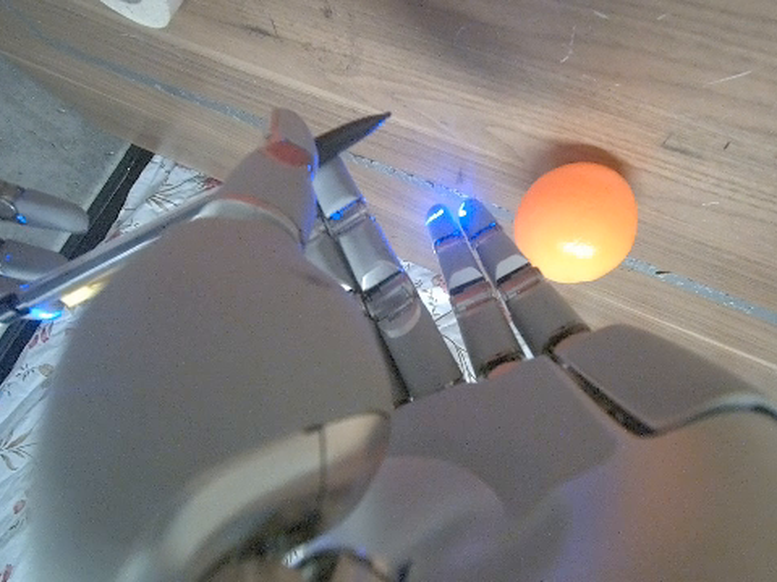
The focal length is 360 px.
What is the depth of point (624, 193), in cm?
22.0
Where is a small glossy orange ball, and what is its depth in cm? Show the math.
Location: (575, 219)
Endpoints: (538, 180), (620, 263)
Size in pixels = √((620 − 538)² + (263 − 180)²) = 117 px
Physical size ≈ 7.0 cm
Depth = focal length × physical size / size in pixels = 360 × 7.0 / 117 = 21.5 cm
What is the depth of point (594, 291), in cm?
41.6
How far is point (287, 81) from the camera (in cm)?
30.9
